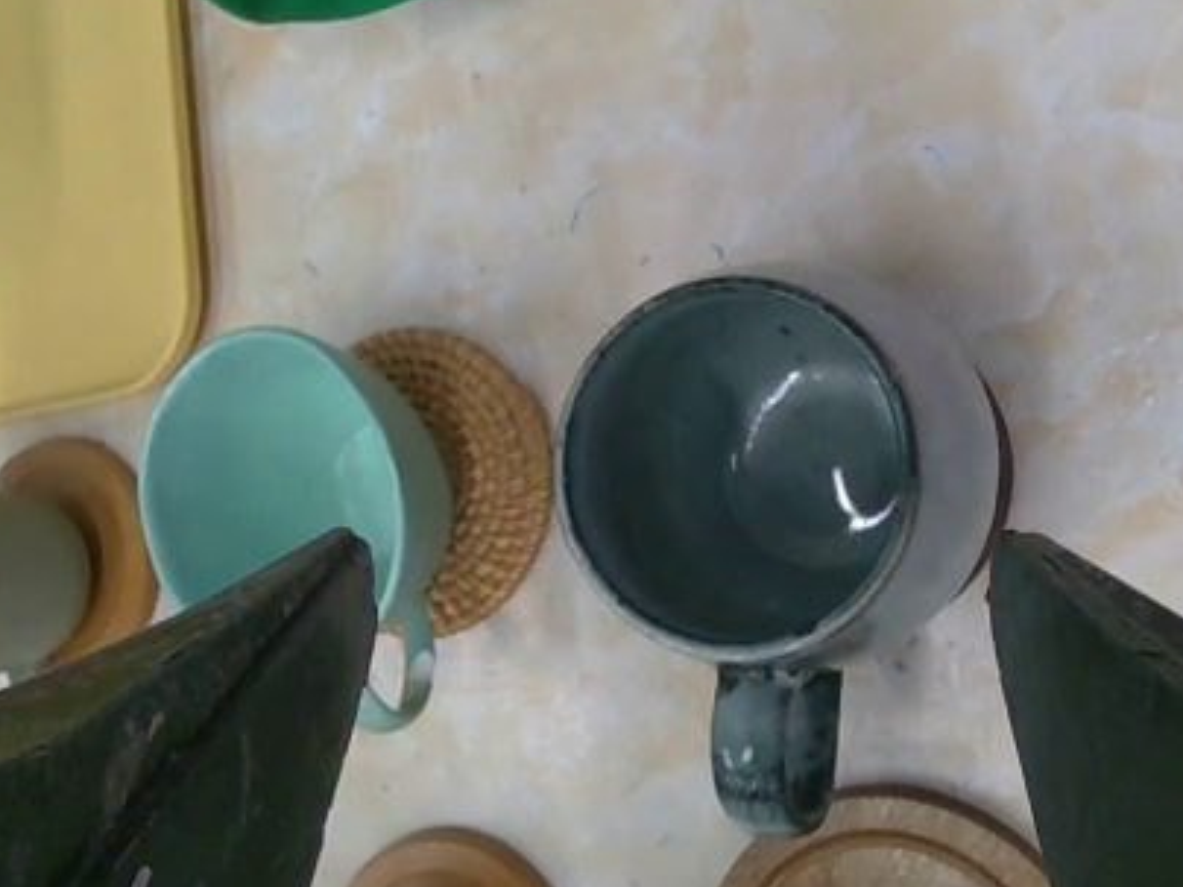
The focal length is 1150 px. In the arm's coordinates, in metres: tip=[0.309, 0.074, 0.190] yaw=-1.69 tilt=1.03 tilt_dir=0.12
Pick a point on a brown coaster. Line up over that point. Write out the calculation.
Brown coaster: at (490, 428)
Where the gripper would land: (929, 537)
Offset right in the picture: about -0.134 m
Offset up in the picture: about 0.032 m
Picture right, in the arm's axes = (cos(yaw), sin(yaw)) = (cos(-1.69), sin(-1.69)) = (-0.119, -0.993)
Picture up, in the arm's axes = (-sin(yaw), cos(yaw)) = (0.993, -0.119)
Move = offset right * picture right + offset up * picture up = -0.134 * (-0.119, -0.993) + 0.032 * (0.993, -0.119) = (0.048, 0.129) m
New position = tip + move = (0.309, 0.074) + (0.048, 0.129) = (0.357, 0.203) m
Distance to move = sqrt(0.048^2 + 0.129^2) = 0.138 m
Lined up to begin with (within 0.02 m)? 0.138 >= 0.02, so no
